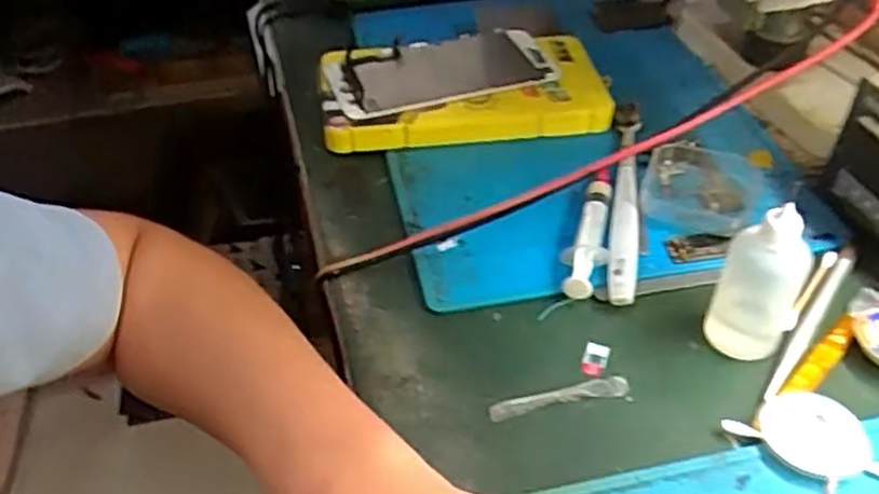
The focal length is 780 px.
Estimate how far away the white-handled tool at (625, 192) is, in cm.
46.6
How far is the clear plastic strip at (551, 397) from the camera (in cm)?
36.4
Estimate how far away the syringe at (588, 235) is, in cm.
44.2
